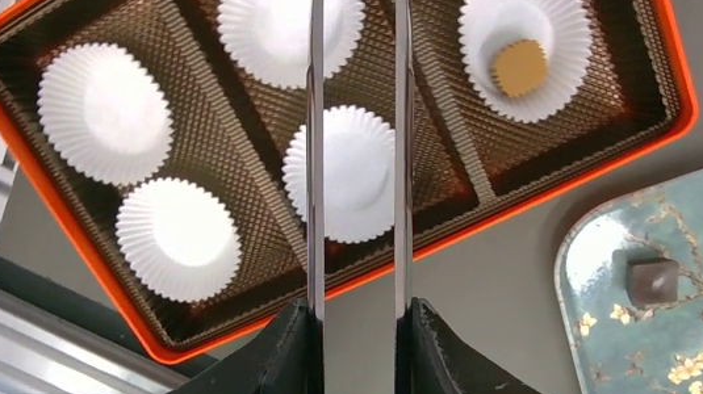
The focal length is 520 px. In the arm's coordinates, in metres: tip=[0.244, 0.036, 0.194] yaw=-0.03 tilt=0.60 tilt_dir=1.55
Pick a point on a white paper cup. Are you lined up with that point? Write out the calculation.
White paper cup: pixel (526, 1)
Going straight down, the gripper lands at: (363, 208)
Offset right in the picture ≈ 0.084 m
Offset up in the picture ≈ 0.109 m
Picture right, in the arm's axes = (cos(yaw), sin(yaw)) = (cos(-0.03), sin(-0.03)) = (1.000, -0.030)
Picture up, in the arm's axes = (-sin(yaw), cos(yaw)) = (0.030, 1.000)
Move = offset right × picture right + offset up × picture up = 0.084 × (1.000, -0.030) + 0.109 × (0.030, 1.000) = (0.087, 0.106) m
New position = tip + move = (0.244, 0.036) + (0.087, 0.106) = (0.331, 0.142) m
Distance to move = √(0.087² + 0.106²) = 0.137 m
Lined up (within 0.02 m)? 0.137 ≥ 0.02, so no
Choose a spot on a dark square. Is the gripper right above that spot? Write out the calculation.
Dark square: pixel (652, 277)
Going straight down, the gripper lands at: (363, 208)
Offset right in the picture ≈ 0.175 m
Offset up in the picture ≈ -0.044 m
Picture right, in the arm's axes = (cos(yaw), sin(yaw)) = (cos(-0.03), sin(-0.03)) = (1.000, -0.030)
Picture up, in the arm's axes = (-sin(yaw), cos(yaw)) = (0.030, 1.000)
Move = offset right × picture right + offset up × picture up = 0.175 × (1.000, -0.030) + (-0.044) × (0.030, 1.000) = (0.174, -0.049) m
New position = tip + move = (0.244, 0.036) + (0.174, -0.049) = (0.418, -0.013) m
Distance to move = √(0.174² + (-0.049)²) = 0.181 m
Lined up (within 0.02 m)? 0.181 ≥ 0.02, so no
